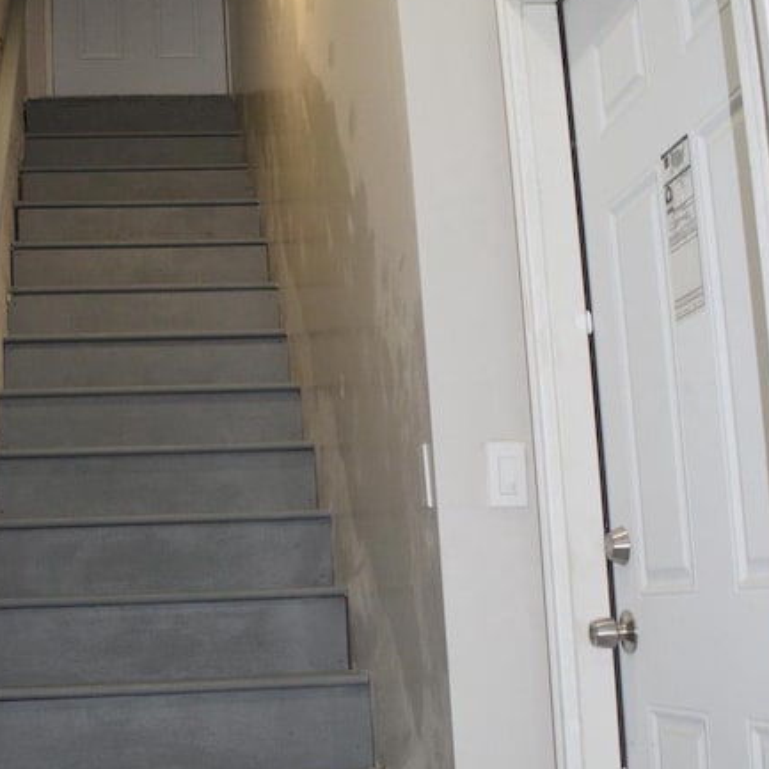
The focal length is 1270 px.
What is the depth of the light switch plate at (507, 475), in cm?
209.8
